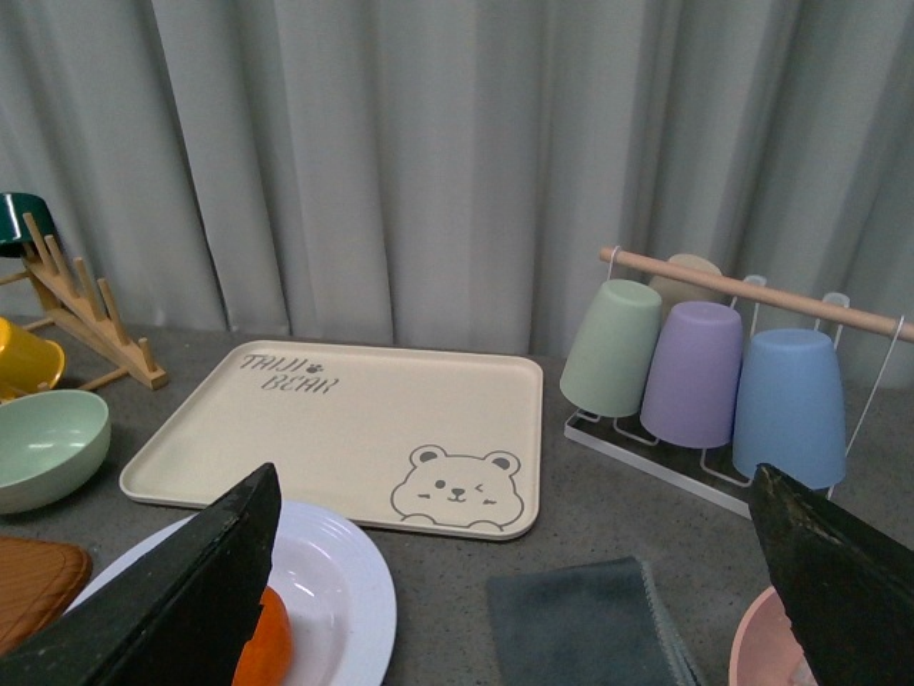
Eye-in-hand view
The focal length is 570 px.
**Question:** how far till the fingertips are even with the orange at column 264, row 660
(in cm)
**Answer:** ~11.7 centimetres.

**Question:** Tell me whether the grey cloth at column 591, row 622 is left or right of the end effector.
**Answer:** Right.

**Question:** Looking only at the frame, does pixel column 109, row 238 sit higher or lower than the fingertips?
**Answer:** Higher.

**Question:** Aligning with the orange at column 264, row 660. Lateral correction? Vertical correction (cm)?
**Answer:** Left 12.0 centimetres, down 25.1 centimetres.

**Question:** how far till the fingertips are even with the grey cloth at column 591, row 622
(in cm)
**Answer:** ~16.7 centimetres.

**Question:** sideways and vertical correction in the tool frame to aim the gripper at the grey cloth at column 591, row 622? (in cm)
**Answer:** Right 8.4 centimetres, down 28.6 centimetres.

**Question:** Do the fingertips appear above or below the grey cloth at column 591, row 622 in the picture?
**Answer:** Above.

